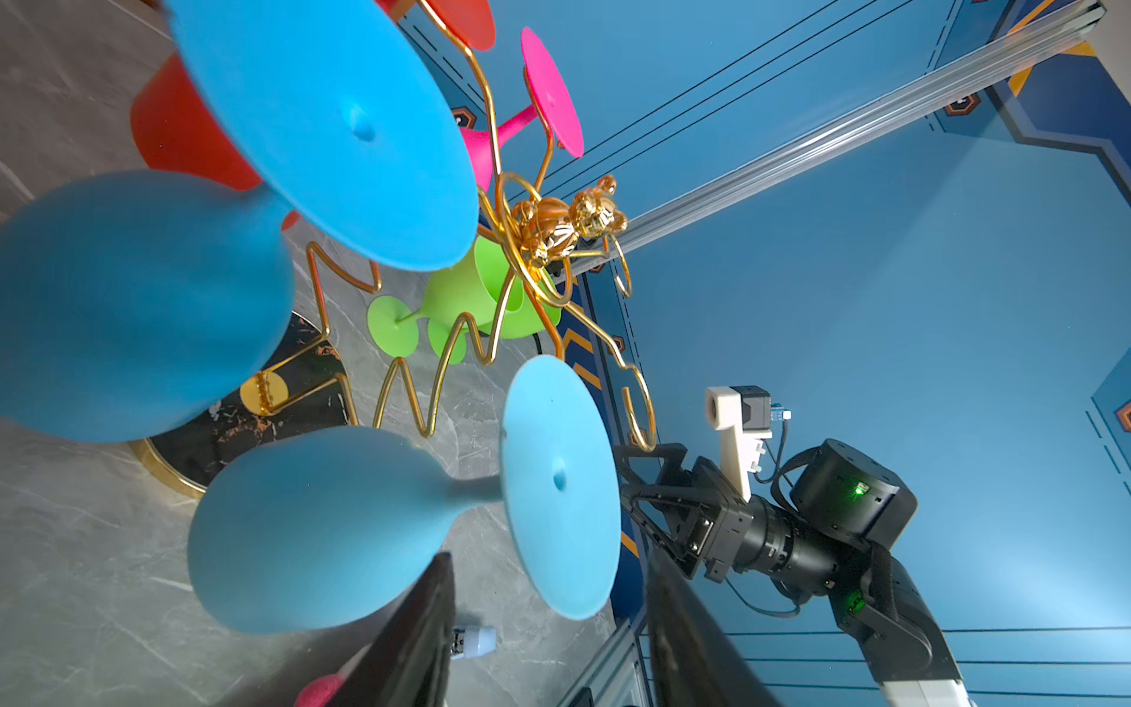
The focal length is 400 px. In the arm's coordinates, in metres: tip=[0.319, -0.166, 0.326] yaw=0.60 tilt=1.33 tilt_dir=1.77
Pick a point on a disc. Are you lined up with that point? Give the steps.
Disc: at (559, 472)
Going straight down, the gripper lands at: (249, 610)
Offset right in the image: about 0.020 m
Offset up in the image: about 0.031 m
Image right, in the arm's axes = (cos(yaw), sin(yaw)) = (cos(0.60), sin(0.60)) = (0.825, 0.565)
Image up, in the arm's axes = (-sin(yaw), cos(yaw)) = (-0.565, 0.825)
Move = offset right * image right + offset up * image up = 0.020 * (0.825, 0.565) + 0.031 * (-0.565, 0.825) = (-0.001, 0.037) m
Goal = tip + move = (0.319, -0.166) + (-0.001, 0.037) = (0.318, -0.129) m
Distance to move = sqrt((-0.001)^2 + 0.037^2) = 0.037 m
Lined up (within 0.02 m)? 0.037 >= 0.02, so no
